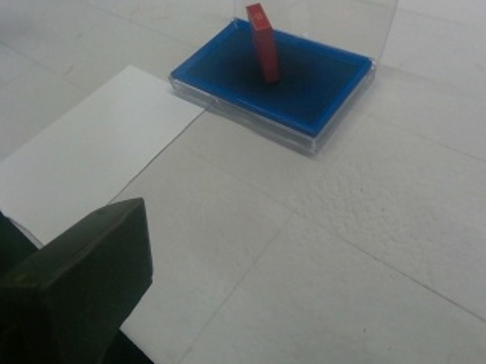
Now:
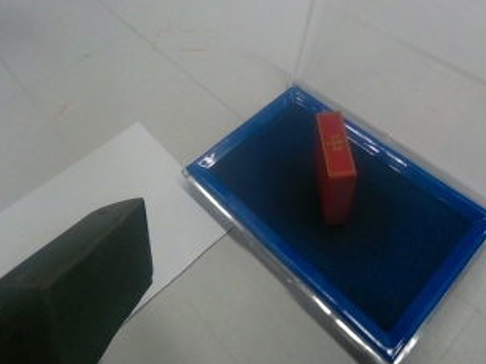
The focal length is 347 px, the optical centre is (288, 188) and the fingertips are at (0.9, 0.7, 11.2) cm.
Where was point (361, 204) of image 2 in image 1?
[288, 70]
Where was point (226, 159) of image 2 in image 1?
[197, 65]
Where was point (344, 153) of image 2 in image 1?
[264, 19]
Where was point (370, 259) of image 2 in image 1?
[297, 94]
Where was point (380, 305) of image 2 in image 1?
[305, 113]
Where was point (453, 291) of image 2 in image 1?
[352, 105]
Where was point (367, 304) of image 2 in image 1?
[297, 114]
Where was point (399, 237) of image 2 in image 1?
[313, 81]
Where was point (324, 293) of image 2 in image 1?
[271, 114]
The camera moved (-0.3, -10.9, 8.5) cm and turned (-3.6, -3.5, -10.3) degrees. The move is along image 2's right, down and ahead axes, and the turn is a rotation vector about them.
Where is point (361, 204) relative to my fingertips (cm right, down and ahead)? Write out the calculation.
In image 1: (288, 70)
Lens distortion: small
Without the rotation = (288, 70) rotated by (3.6, 3.5, 10.3) degrees = (333, 49)
Disparity in y = 49 - 204 = -155 px
Pixels from centre = 49 - 188 = -139 px
Depth = (focal length * move down - pixels from centre * move ahead) / disparity = (347 * (-10.9) - (-139) * 8.5) / (-155) = (-3782.3 - (-1181.5)) / (-155) = -2600.8 / (-155) = 16.8 cm
Right of the camera = (x - centre x) * depth / focal length = (361 - 288) * 16.8 / 347 = 3.5 cm
Down from the camera = (y - centre y) * depth / focal length = (204 - 188) * 16.8 / 347 = 0.8 cm
Offset = (right, down, depth) - fingertips = (3.5, 0.8, 16.8) - (0.9, 0.7, 11.2) = (2.6, 0.1, 5.6) cm
Is that point where the fingertips would close? no
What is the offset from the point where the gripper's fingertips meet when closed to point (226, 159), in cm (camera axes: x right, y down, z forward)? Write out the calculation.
In image 1: (197, 65)
Lens distortion: small
Without the rotation = (197, 65) rotated by (3.6, 3.5, 10.3) degrees = (243, 29)
Disparity in y = 29 - 159 = -130 px
Pixels from centre = 29 - 188 = -159 px
Depth = (focal length * move down - pixels from centre * move ahead) / disparity = (347 * (-10.9) - (-159) * 8.5) / (-130) = (-3782.3 - (-1351.5)) / (-130) = -2430.8 / (-130) = 18.7 cm
Right of the camera = (x - centre x) * depth / focal length = (226 - 288) * 18.7 / 347 = -3.3 cm
Down from the camera = (y - centre y) * depth / focal length = (159 - 188) * 18.7 / 347 = -1.6 cm
Offset = (right, down, depth) - fingertips = (-3.3, -1.6, 18.7) - (0.9, 0.7, 11.2) = (-4.2, -2.3, 7.5) cm
Is that point where the fingertips would close? no
